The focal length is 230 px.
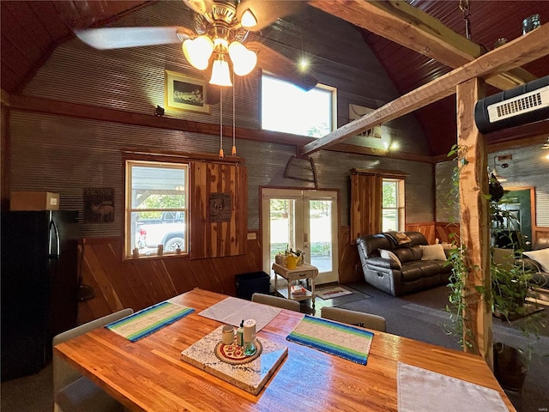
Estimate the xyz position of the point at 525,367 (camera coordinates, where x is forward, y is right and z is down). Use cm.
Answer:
(187, 200, 129)

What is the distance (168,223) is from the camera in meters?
3.58

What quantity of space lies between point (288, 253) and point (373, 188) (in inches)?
109

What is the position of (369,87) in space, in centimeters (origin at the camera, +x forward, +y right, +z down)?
(540, 219, -274)

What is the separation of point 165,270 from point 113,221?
98 cm

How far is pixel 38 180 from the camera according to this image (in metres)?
2.82

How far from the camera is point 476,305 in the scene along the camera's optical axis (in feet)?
5.50

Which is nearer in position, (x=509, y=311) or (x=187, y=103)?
(x=509, y=311)

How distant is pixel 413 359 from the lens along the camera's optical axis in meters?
1.21

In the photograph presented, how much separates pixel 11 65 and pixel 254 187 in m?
3.16

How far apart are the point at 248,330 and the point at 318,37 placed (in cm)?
551

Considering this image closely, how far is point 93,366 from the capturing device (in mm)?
1168

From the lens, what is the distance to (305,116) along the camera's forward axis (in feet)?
15.6

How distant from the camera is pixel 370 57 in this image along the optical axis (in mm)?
5445

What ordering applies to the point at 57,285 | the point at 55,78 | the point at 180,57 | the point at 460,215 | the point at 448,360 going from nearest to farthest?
the point at 448,360 → the point at 460,215 → the point at 57,285 → the point at 55,78 → the point at 180,57

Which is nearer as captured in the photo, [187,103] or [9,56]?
[9,56]

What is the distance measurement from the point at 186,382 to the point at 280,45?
16.7 feet

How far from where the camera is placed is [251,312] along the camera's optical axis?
1817 mm

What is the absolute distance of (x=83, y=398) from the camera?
133 cm

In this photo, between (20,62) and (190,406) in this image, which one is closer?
(190,406)

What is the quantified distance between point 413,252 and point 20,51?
6.57 meters

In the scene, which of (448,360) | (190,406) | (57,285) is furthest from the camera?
(57,285)

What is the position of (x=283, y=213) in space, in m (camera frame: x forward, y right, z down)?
(4.48, 0.17, 0.14)
